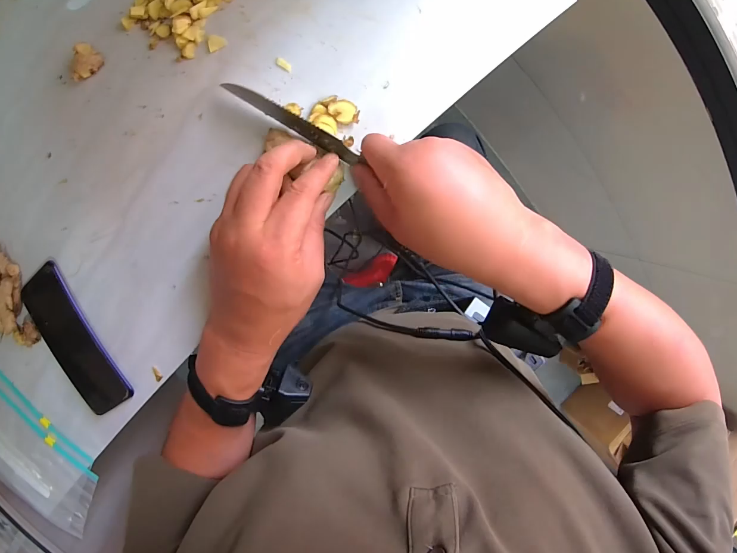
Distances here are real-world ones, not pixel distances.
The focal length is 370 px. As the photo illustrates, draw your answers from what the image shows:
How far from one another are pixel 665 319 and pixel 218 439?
0.390m

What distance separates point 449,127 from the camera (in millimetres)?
572

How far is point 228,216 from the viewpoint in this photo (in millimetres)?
231

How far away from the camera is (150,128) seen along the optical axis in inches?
10.29

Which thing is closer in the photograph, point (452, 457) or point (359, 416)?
point (452, 457)

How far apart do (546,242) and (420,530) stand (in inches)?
7.46

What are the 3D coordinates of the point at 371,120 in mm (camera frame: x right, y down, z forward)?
(3, -131, 290)

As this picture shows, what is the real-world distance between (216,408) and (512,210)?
27.9cm

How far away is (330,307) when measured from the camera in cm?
53.4

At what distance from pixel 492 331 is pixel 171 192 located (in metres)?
0.289

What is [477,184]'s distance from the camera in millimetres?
227

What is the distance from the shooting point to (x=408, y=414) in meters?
0.257

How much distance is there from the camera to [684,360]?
20.1cm

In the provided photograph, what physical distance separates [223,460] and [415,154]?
1.042ft

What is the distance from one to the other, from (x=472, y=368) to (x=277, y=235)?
203 mm

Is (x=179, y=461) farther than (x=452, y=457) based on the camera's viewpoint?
Yes

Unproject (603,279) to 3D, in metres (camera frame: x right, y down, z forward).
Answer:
(0.162, 0.005, 0.216)

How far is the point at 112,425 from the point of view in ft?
1.016

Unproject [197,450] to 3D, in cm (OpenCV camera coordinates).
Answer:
(-16.2, 17.0, 29.5)

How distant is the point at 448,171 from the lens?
226mm

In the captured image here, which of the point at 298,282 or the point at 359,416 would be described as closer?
the point at 298,282
